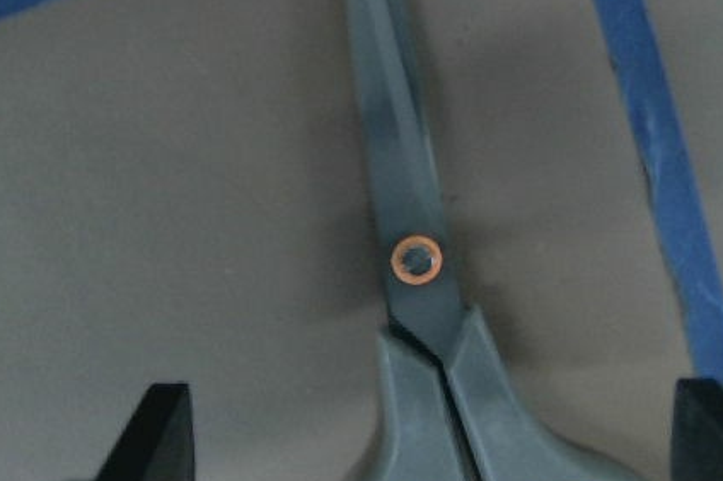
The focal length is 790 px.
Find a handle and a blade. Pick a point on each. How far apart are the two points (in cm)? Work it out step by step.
Handle: at (529, 466), depth ≈ 17.9 cm
Blade: at (404, 191), depth ≈ 17.3 cm
Difference across the image ≈ 6.9 cm
Depth difference = 17.9 - 17.3 = 0.6 cm
Straight-line distance = √(difference across the image² + depth difference²) = √(6.9² + 0.6²) = 6.9 cm
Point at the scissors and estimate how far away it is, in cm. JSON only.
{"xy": [461, 440], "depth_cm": 18.1}
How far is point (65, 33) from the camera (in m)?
0.17
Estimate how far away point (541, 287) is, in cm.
18.1
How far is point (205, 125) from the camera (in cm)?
17.1
